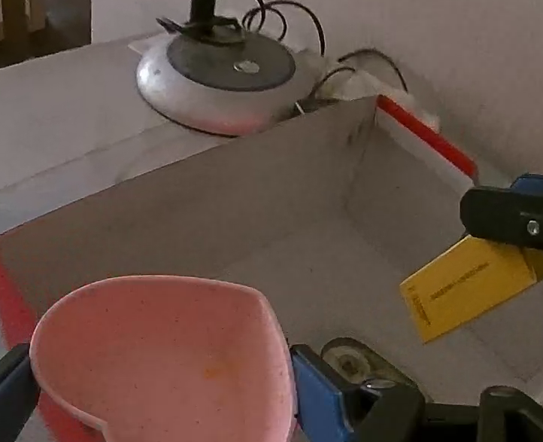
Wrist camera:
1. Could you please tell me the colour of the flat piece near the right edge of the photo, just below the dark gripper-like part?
Yellow
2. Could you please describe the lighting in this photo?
The lighting is fairly dim and soft, giving the scene a muted look.
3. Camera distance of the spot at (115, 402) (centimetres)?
12.5 cm
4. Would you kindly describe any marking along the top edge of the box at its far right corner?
There is a red band running along the top edge of the box there.
